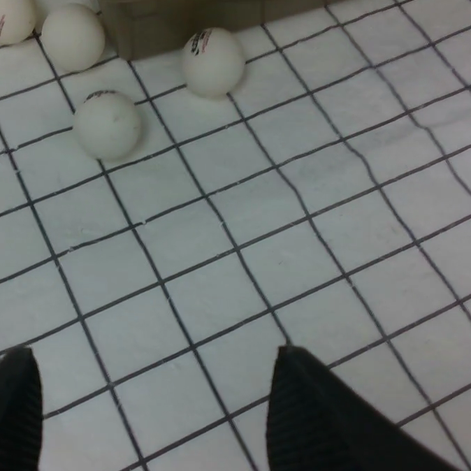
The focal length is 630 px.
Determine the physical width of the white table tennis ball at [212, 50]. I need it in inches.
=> Approximately 1.5 inches.
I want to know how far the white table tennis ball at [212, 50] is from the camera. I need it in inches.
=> Approximately 14.8 inches.
